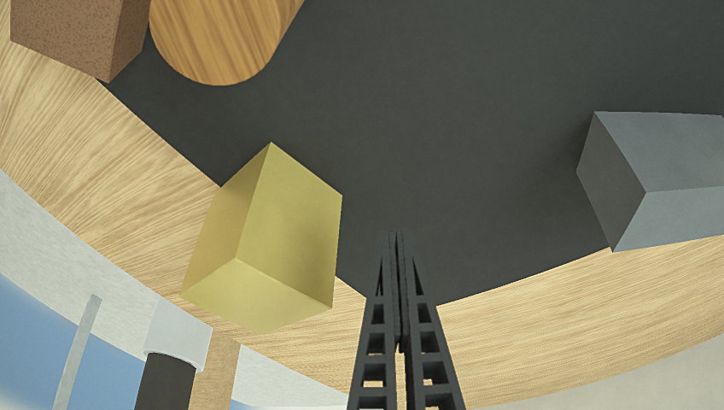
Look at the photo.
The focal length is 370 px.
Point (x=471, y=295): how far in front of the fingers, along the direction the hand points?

6.4 centimetres.

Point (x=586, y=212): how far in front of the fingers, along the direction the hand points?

6.1 centimetres.

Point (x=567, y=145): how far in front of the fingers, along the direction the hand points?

6.3 centimetres.

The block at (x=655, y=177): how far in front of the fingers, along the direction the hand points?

1.6 centimetres.

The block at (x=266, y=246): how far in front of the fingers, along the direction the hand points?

1.2 centimetres.

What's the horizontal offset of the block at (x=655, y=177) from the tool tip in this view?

11.0 centimetres right.

